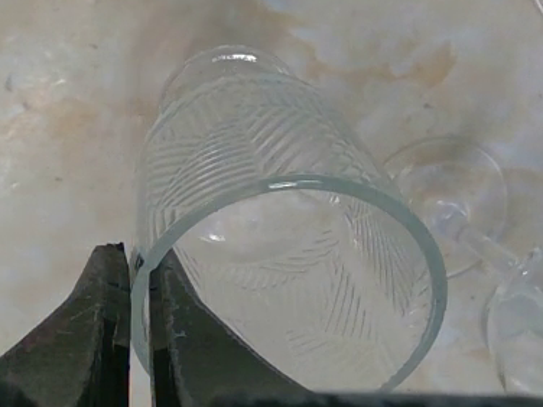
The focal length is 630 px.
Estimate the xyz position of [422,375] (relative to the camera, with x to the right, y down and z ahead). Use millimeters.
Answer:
(73, 85, 334)

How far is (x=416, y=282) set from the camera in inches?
6.09

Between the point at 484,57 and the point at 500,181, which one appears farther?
the point at 500,181

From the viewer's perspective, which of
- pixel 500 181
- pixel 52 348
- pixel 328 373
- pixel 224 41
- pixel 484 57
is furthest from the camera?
pixel 500 181

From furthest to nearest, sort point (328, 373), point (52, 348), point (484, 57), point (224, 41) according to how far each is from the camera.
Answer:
point (484, 57) > point (224, 41) > point (328, 373) > point (52, 348)

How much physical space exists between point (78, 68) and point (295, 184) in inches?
6.35

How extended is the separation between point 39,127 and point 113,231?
5.8 cm

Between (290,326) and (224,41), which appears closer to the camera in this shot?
(290,326)

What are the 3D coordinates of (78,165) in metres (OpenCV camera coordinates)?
(-0.085, -0.017, 0.266)

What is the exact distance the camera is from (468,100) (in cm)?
29.3

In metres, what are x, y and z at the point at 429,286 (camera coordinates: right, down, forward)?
(0.035, 0.019, 0.152)

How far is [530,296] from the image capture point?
31.4cm

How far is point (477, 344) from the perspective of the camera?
33.3 centimetres

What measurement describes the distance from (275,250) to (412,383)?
18.9cm

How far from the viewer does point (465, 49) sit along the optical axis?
285 millimetres

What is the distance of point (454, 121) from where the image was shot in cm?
29.5

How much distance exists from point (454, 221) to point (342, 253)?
0.508ft

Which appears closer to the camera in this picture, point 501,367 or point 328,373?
point 328,373

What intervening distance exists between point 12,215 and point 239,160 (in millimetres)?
172

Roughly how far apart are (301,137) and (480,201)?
0.187 meters

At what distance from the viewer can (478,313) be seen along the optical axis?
0.328 metres

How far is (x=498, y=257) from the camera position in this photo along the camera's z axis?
0.320 meters

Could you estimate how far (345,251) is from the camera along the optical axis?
0.169 meters
